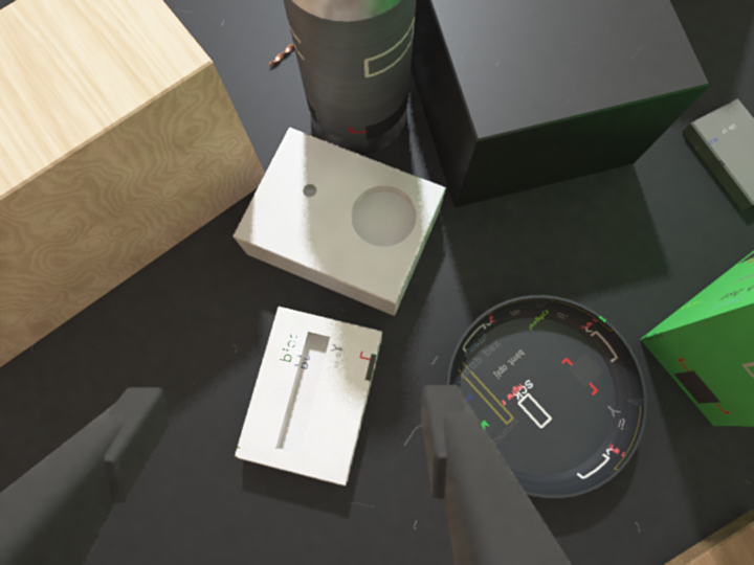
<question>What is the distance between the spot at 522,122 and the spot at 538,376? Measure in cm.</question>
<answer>11.3 cm</answer>
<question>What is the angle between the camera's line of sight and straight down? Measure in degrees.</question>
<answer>14 deg</answer>
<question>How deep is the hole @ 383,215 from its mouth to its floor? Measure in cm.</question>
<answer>0.7 cm</answer>
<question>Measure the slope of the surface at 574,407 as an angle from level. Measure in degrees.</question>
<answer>0 deg</answer>
